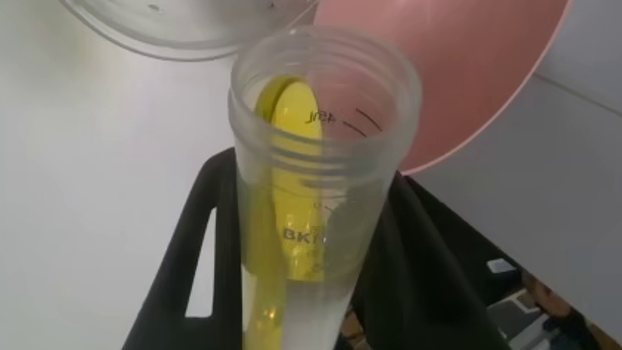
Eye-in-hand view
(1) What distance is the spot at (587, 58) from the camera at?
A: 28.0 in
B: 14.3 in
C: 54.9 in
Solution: B
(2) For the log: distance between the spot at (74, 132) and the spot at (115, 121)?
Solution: 0.8 in
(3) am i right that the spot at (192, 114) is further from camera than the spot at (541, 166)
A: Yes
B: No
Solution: B
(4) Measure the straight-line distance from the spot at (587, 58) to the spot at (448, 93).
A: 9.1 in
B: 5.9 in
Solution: B
